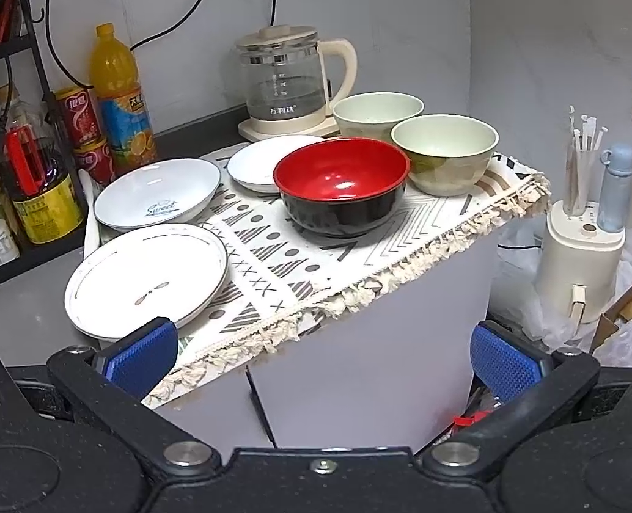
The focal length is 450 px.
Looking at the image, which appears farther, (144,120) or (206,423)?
(144,120)

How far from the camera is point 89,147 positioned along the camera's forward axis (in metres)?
0.688

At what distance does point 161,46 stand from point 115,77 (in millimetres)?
143

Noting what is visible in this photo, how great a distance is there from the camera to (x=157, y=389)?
41.5cm

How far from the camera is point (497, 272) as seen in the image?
111.3 centimetres

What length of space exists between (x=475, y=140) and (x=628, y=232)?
81.5cm

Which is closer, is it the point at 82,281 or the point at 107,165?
the point at 82,281

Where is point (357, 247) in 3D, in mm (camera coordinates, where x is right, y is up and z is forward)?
(50, 11, 540)

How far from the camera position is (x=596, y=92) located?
3.137 ft

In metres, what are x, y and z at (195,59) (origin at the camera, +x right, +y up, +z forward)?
(-0.233, 0.374, 0.793)

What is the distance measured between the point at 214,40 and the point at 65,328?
1.987 ft

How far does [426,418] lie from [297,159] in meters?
0.637

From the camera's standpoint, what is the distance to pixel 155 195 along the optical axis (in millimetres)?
687

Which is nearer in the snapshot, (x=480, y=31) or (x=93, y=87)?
(x=93, y=87)

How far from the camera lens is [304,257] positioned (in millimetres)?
536

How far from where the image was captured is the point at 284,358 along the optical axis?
53.8 centimetres

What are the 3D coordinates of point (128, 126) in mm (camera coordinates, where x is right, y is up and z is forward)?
(-315, 212, 691)

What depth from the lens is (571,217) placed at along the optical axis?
94.7 cm

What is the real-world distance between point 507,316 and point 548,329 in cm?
10.5

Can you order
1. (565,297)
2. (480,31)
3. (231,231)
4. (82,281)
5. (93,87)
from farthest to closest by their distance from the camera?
(480,31) > (565,297) > (93,87) > (231,231) > (82,281)

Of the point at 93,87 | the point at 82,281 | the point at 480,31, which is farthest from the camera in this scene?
the point at 480,31

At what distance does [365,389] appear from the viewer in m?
0.693

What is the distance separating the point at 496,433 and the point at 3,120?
0.632m
